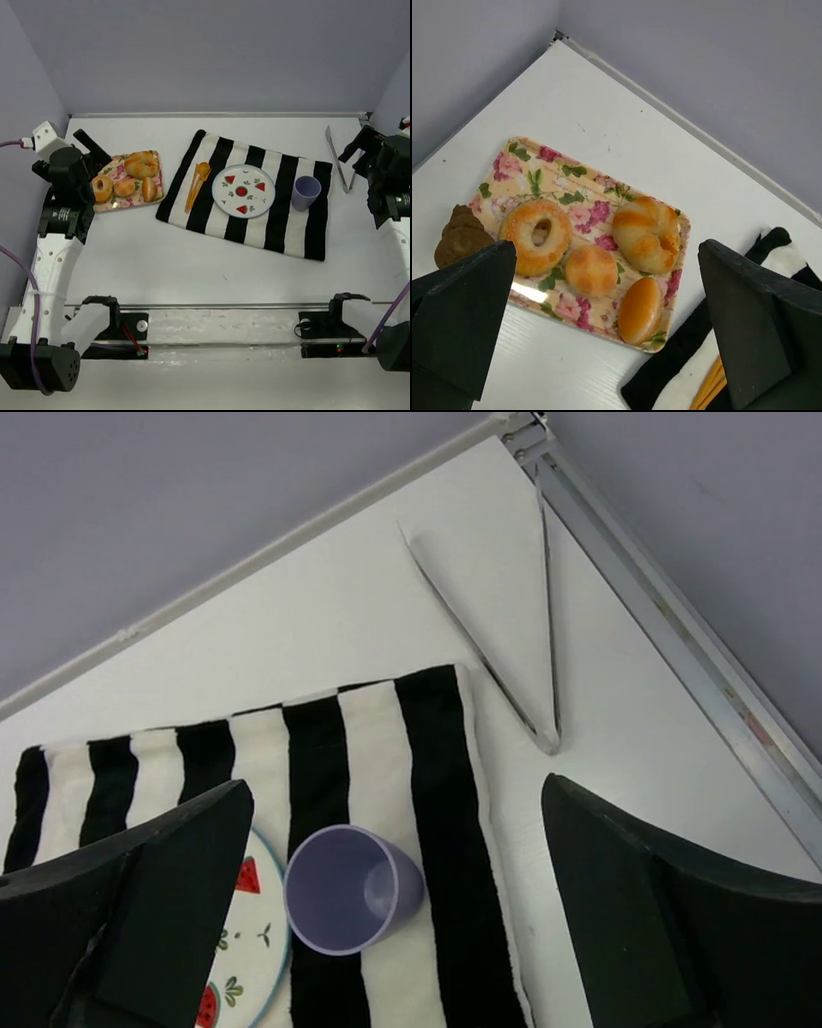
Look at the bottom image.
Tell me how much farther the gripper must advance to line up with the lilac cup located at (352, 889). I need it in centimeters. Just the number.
7.2

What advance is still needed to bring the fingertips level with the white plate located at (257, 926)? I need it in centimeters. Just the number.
6.1

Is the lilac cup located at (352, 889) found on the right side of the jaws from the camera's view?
No.

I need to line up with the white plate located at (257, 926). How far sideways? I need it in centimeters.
left by 12.5

